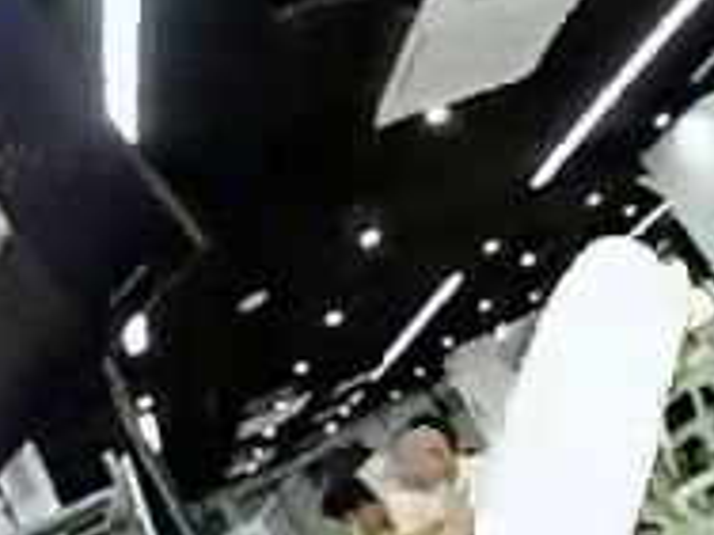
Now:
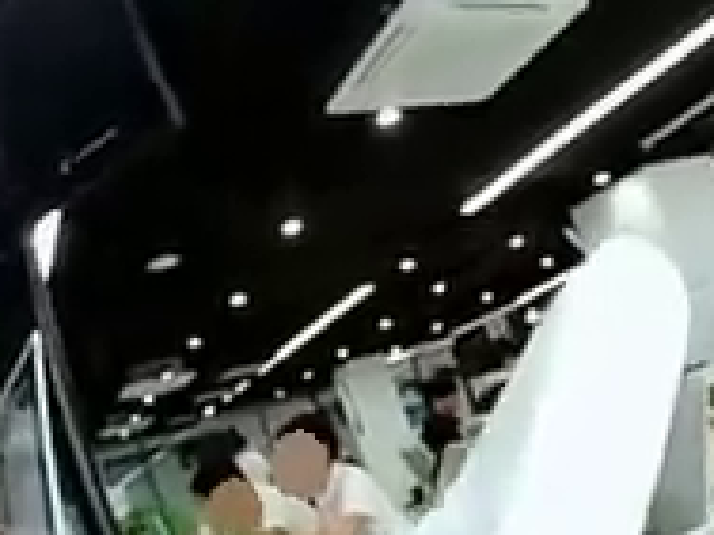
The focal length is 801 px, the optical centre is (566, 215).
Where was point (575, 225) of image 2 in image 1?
[647, 171]
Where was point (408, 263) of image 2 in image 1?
[492, 244]
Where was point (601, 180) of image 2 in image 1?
[662, 121]
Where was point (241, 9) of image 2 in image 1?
[267, 49]
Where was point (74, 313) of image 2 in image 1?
[181, 366]
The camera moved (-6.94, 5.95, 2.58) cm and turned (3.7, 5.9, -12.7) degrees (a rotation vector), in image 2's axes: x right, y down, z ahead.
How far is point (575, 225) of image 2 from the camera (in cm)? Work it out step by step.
Same point in image 1: (647, 171)
Lens distortion: small
With the camera's turn undone = (647, 171) rotated by (-3.7, -5.9, 12.7) degrees = (567, 232)
Parallax in x = 567 - 575 = -8 px, too small to triangulate
Estimated depth ≈ 569.7 cm
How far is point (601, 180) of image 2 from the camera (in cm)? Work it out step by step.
Same point in image 1: (662, 121)
Lens distortion: small
With the camera's turn undone = (662, 121) rotated by (-3.7, -5.9, 12.7) degrees = (592, 187)
Parallax in x = 592 - 601 = -9 px, too small to triangulate
Estimated depth ≈ 607.4 cm
